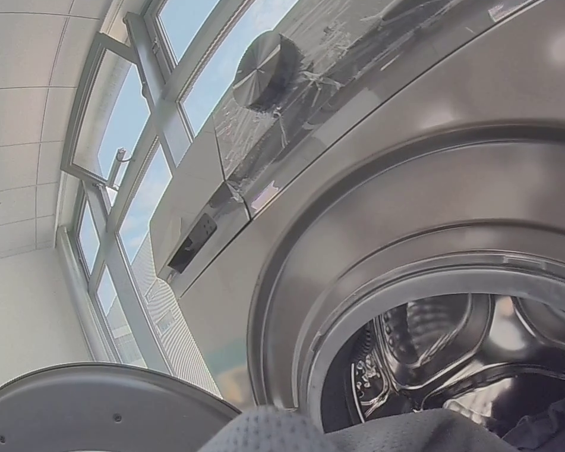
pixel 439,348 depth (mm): 433
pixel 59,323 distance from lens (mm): 3196
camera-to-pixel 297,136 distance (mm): 215
